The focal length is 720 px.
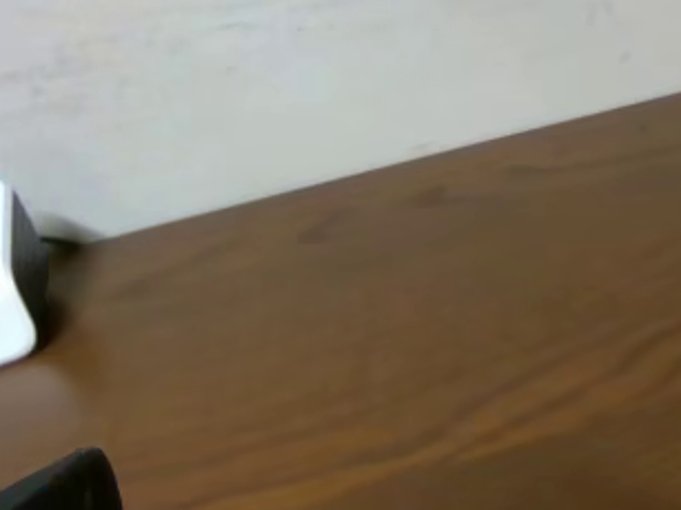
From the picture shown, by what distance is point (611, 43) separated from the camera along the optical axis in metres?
0.592

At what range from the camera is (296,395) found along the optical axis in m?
0.399

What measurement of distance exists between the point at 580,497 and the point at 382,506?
85 millimetres

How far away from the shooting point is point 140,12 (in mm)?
554

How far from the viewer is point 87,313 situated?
537mm

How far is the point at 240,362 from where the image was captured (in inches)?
17.32

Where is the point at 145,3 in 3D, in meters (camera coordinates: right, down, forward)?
(-0.138, -0.183, 0.550)

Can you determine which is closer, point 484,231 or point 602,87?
point 484,231

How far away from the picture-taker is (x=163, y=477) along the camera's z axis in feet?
1.220

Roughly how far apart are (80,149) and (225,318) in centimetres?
20.8

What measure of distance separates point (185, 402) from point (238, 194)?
9.74 inches

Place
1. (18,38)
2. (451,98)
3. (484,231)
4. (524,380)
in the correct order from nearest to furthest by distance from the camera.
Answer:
(524,380) < (484,231) < (18,38) < (451,98)

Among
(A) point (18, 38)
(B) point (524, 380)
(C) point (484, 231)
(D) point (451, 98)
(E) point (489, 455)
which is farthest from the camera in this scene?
(D) point (451, 98)

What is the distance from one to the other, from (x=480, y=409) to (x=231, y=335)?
179mm

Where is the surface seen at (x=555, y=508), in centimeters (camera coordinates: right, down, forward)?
(8.9, 10.5, 28.8)

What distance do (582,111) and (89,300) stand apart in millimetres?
430

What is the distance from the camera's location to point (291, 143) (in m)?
0.611

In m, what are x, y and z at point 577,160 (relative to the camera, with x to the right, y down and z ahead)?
(0.190, -0.076, 0.554)

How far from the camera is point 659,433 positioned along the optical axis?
303 millimetres

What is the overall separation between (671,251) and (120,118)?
0.420 meters

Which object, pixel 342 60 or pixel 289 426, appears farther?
pixel 342 60

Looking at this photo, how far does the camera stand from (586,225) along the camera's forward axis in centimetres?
46.9
